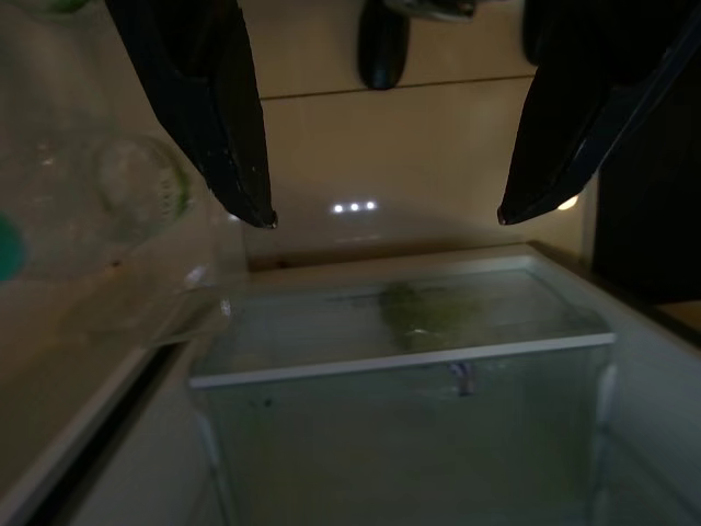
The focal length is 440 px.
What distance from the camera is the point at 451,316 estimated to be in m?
0.524

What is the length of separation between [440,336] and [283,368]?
0.173 metres

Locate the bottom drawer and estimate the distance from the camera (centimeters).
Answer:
(405, 363), 44.2 centimeters

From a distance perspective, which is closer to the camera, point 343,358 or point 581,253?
point 343,358

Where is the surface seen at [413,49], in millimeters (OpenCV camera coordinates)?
(92, -328, 635)

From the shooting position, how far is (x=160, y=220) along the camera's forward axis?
0.270m

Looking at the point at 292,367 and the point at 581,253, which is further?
the point at 581,253

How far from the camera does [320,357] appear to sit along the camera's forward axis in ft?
1.491

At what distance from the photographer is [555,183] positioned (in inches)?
3.32

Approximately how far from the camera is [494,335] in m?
0.462

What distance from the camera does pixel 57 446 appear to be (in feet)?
0.657

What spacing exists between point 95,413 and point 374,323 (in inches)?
13.23

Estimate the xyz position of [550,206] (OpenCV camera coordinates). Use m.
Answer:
(0.042, -0.014, 0.092)

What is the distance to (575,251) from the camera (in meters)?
0.717

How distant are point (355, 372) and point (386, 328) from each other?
8.6 cm

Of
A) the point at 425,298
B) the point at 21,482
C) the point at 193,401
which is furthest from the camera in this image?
the point at 425,298

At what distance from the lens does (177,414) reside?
1.312ft

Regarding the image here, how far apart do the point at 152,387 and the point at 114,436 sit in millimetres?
69
